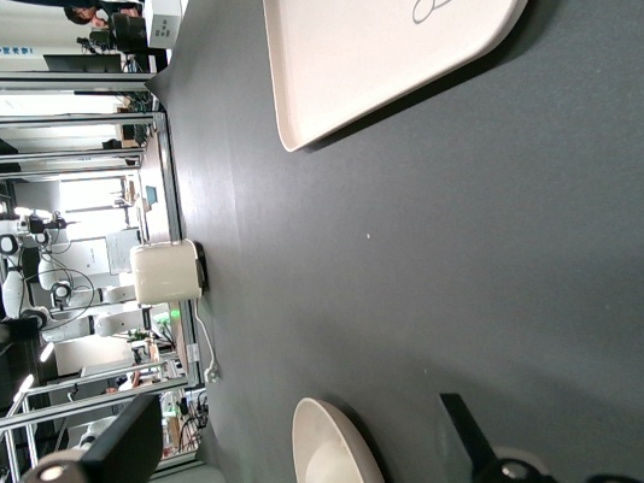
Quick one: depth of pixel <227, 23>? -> Approximately 64.7 cm.
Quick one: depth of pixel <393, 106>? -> Approximately 28.5 cm.
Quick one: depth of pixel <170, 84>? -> Approximately 133.3 cm.
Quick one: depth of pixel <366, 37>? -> Approximately 30.0 cm.
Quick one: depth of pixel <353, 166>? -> Approximately 34.3 cm.
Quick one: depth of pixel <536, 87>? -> Approximately 18.8 cm.
